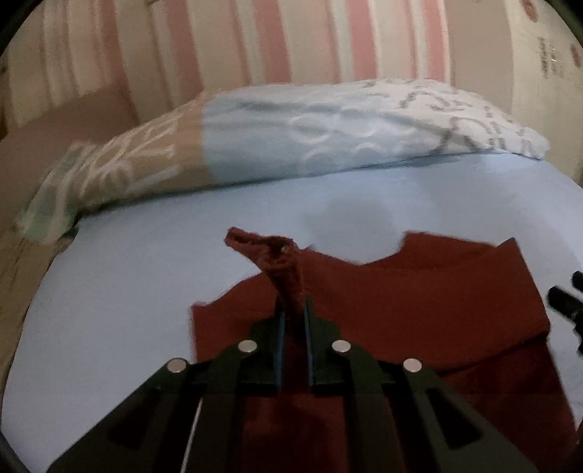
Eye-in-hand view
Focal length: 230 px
distance the spot at pixel (334, 373) and the spot at pixel (431, 189)
I need it in centimetres. Format: JSON
Answer: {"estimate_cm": 44.1}
Figure out whether the spot at pixel (255, 435) or the spot at pixel (334, 373) is nearer the camera. Format: JSON
Answer: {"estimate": "spot at pixel (334, 373)"}
What's the distance to the spot at pixel (303, 132) from the camera position (centimetres)? Format: JSON
Answer: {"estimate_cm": 45.0}
Give the depth of the spot at pixel (278, 421) relative to the camera. I need it in centimetres. Format: JSON
Answer: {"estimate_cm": 15.2}
